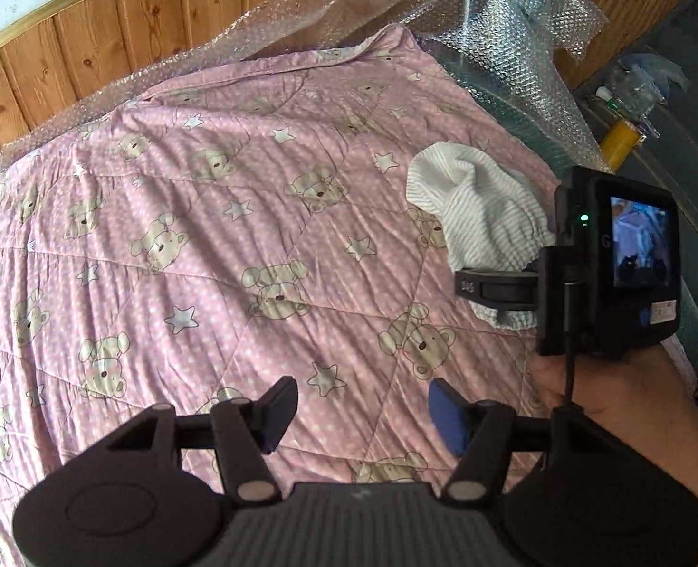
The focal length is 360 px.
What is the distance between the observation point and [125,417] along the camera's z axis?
229 millimetres

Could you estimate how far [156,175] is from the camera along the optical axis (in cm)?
35.3

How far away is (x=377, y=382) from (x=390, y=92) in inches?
16.71

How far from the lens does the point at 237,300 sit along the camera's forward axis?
0.961ft

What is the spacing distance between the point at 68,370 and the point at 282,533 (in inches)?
12.20

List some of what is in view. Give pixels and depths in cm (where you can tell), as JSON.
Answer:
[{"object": "wooden panel wall", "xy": [75, 53]}, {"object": "pink bear-print quilt", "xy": [218, 248], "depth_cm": 31.6}]

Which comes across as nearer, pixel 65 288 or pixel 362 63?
pixel 65 288

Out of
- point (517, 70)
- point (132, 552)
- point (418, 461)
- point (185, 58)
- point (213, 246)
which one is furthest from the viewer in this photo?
point (517, 70)

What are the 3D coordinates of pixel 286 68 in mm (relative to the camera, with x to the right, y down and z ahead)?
(-101, -340, 482)

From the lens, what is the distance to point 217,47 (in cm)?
41.8

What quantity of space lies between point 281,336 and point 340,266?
84mm

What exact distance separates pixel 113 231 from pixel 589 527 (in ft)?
1.346

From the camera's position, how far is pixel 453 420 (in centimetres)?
10.2

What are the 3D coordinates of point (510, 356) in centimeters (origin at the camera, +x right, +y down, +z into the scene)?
(14.7, 6.5, 29.6)

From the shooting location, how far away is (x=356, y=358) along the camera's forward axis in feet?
0.918

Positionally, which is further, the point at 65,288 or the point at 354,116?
the point at 354,116

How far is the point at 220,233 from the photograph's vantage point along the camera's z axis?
32.4 centimetres

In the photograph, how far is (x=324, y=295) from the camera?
30.5 centimetres
